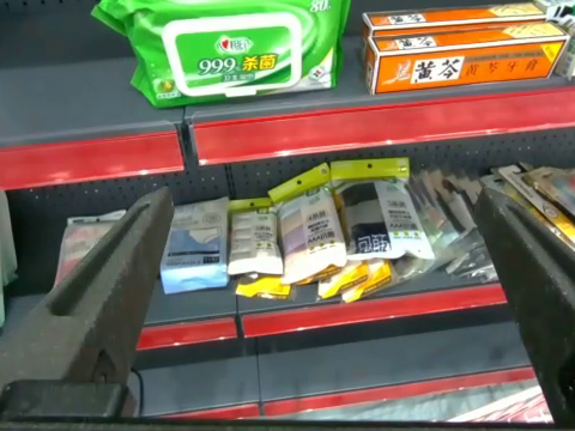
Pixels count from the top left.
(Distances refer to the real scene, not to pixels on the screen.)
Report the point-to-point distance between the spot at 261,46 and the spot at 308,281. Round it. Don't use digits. forty-five centimetres
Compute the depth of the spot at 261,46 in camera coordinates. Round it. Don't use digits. thirty-four centimetres
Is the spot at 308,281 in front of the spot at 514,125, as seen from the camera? no
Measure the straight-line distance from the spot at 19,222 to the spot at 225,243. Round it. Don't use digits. forty-six centimetres
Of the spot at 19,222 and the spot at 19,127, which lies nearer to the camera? the spot at 19,127
